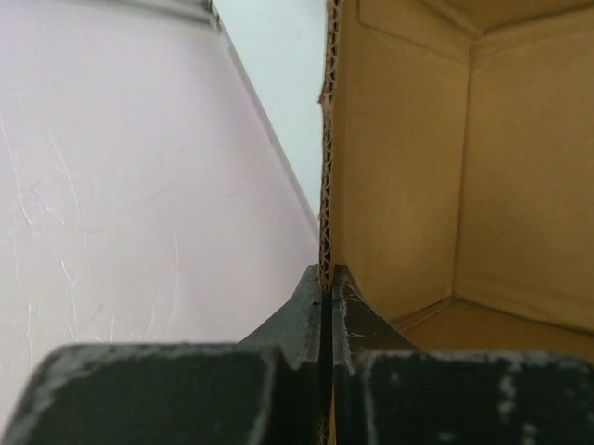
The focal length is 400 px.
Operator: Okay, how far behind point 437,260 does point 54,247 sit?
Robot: By about 9.4 cm.
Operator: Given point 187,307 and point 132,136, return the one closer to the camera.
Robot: It looks like point 187,307 is nearer.
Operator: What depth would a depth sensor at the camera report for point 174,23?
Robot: Maybe 56.2 cm.
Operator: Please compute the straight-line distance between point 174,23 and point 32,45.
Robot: Close to 19.0 cm.
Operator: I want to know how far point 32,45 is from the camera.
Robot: Roughly 43.0 cm from the viewpoint.
